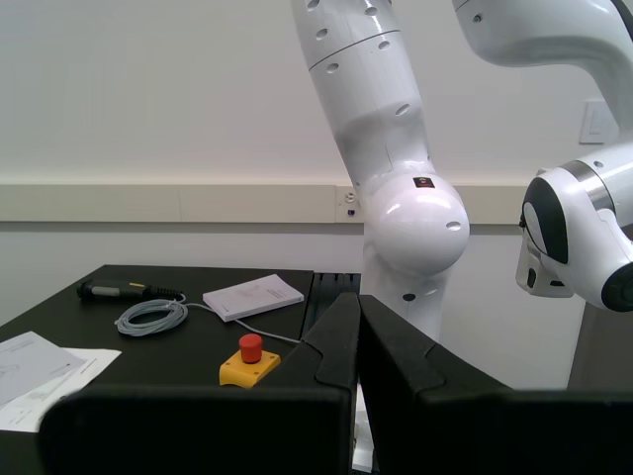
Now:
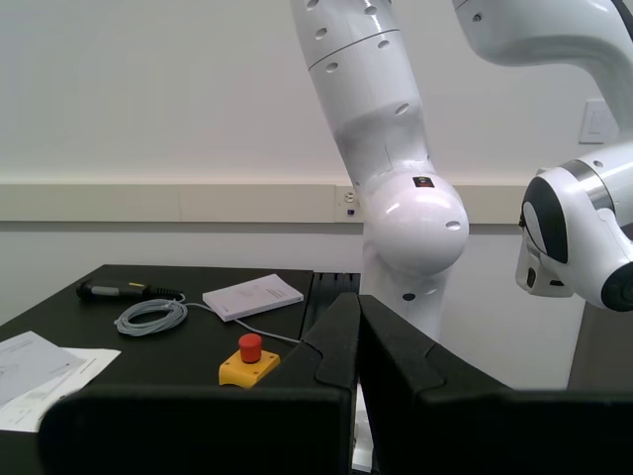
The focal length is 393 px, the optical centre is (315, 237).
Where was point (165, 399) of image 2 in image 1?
on the gripper
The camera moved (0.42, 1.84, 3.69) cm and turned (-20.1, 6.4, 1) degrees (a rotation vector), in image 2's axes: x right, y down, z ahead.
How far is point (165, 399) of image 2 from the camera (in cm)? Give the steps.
Same point in image 1: it moves with the camera, so can't triangulate
Depth by eye ≈ 3.8 cm
